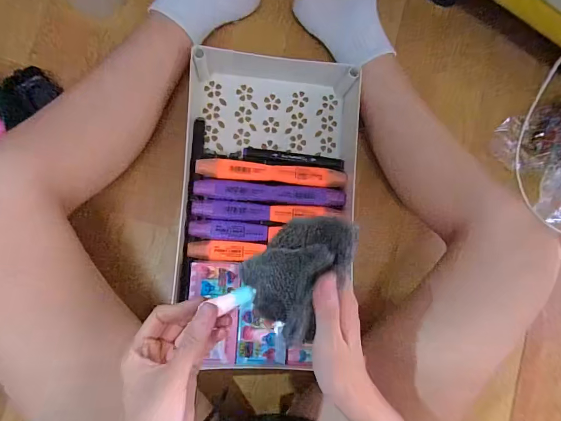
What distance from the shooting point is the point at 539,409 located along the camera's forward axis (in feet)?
1.756

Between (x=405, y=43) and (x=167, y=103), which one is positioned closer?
(x=167, y=103)

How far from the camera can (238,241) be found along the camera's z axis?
469mm

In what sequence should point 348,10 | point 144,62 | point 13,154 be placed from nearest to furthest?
point 13,154, point 144,62, point 348,10

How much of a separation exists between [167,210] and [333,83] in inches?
12.20

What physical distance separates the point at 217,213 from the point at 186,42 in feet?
0.749

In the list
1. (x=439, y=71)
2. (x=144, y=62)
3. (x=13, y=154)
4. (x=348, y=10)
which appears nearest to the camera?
(x=13, y=154)

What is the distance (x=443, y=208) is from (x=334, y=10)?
31.3 centimetres

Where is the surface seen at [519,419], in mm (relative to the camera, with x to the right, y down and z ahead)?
(361, 315, 526)

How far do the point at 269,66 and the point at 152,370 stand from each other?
0.420 meters

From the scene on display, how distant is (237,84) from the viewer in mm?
505

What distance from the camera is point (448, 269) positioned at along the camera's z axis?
0.456 metres

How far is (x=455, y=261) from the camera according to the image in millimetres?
451

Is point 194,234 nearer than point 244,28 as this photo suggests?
Yes

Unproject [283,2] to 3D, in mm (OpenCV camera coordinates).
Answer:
(5, -312, 524)

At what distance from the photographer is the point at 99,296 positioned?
1.284 ft

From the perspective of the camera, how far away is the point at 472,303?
44.6 centimetres

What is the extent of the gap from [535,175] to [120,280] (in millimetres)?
618

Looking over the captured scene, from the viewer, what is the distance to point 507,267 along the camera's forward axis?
1.395ft

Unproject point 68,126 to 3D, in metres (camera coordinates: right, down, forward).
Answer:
(-0.232, -0.092, 0.381)

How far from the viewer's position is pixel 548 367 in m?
0.544

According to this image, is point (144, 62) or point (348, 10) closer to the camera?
point (144, 62)

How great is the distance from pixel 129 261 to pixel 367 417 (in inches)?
13.87
